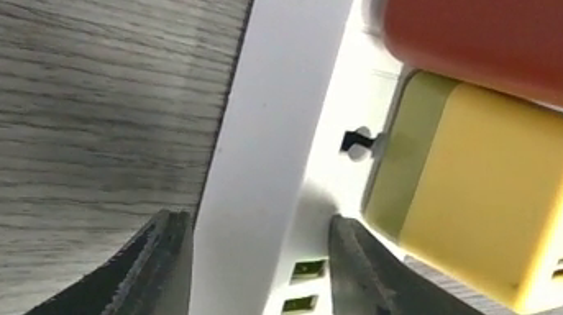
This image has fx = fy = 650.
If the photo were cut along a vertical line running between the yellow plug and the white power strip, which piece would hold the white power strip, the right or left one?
Left

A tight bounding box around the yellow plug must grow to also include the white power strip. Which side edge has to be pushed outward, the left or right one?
Left

